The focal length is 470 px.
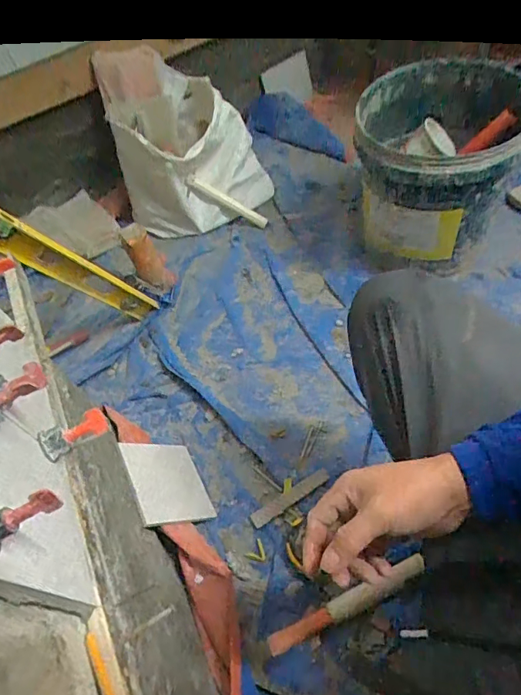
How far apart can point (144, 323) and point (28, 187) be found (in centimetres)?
51.8

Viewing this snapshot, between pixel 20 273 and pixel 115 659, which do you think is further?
pixel 20 273

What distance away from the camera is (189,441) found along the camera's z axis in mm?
881

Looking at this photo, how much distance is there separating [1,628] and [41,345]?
375 millimetres

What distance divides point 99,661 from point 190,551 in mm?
353

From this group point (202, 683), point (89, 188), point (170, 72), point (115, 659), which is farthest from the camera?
point (89, 188)

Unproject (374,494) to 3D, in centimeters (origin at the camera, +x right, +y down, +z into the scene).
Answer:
(9.2, 11.8, 38.2)

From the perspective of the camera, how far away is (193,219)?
3.974 feet

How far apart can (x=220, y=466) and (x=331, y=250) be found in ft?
1.827

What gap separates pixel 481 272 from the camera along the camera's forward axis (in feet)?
3.358

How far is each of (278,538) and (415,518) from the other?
44.5 cm

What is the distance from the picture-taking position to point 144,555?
632mm

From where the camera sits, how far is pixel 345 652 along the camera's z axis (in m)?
0.665

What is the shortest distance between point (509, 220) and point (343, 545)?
1.009 meters

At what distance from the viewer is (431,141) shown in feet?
3.408

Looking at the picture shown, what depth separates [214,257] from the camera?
3.771 feet

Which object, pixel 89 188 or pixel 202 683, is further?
pixel 89 188

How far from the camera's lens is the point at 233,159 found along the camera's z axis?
1.114 metres

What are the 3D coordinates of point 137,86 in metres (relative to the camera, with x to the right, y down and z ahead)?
(-0.287, -0.609, 1.106)

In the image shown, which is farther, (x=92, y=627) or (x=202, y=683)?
(x=202, y=683)

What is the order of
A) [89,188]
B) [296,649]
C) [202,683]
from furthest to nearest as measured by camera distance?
[89,188] → [296,649] → [202,683]

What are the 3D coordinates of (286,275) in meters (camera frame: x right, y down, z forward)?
(0.060, -0.167, 1.101)

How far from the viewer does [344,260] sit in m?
1.113
